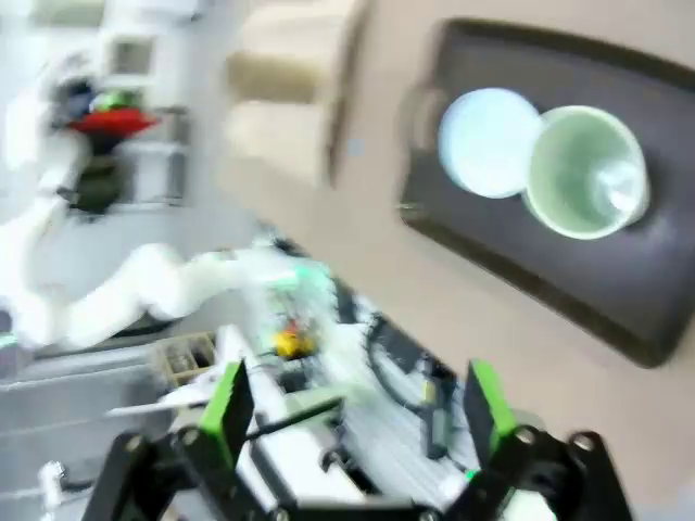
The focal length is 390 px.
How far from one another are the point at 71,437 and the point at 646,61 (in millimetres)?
3674

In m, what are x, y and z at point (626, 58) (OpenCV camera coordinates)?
(0.272, -0.211, 0.283)

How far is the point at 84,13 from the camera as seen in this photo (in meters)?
2.414

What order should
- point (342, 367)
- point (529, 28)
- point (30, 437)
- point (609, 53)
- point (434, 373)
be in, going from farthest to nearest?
point (30, 437) > point (342, 367) > point (434, 373) > point (529, 28) > point (609, 53)

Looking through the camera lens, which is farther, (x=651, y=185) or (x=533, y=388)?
(x=533, y=388)

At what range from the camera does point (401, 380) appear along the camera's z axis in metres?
0.801

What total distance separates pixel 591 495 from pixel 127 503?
0.363 ft

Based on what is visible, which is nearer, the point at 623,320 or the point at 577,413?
the point at 623,320

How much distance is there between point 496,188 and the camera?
0.388 meters

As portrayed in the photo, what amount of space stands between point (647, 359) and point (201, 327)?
13.246ft

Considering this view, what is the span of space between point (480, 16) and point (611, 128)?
0.992 ft

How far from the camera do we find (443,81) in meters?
0.473

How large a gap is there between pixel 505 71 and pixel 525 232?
0.645 ft

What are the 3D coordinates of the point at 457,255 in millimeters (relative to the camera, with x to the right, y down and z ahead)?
(138, -19, 504)

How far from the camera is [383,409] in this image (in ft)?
2.816

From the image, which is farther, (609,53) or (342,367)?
(342,367)

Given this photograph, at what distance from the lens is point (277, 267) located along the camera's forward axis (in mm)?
1034

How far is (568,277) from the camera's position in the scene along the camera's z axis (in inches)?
15.25

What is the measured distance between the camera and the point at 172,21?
3.042m

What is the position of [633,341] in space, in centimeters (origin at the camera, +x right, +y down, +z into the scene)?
(28.9, 7.3, 32.8)

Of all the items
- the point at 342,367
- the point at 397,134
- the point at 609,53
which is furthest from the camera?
the point at 342,367

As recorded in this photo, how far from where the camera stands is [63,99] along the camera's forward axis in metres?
0.574

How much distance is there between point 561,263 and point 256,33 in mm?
810
